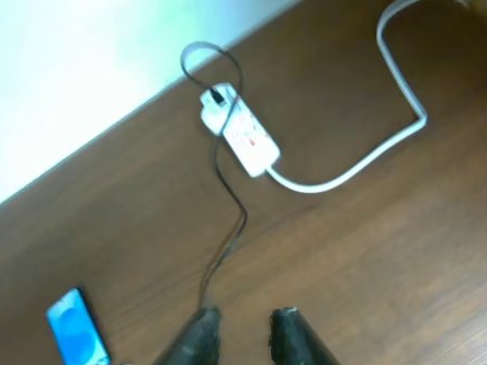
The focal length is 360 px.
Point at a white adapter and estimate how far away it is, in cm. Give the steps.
Position in the image: (252, 144)
Opposite edges: (226, 138), (254, 116)
Size in the image = √((254 − 226)² + (138 − 116)²) = 36 px
Physical size ≈ 6.3 cm
Depth = focal length × physical size ÷ size in the image = 360 × 6.3 ÷ 36 = 63.0 cm
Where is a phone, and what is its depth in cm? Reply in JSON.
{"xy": [79, 341], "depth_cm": 59.2}
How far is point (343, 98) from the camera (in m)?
0.63
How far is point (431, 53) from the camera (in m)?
0.61
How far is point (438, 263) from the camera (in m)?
0.48
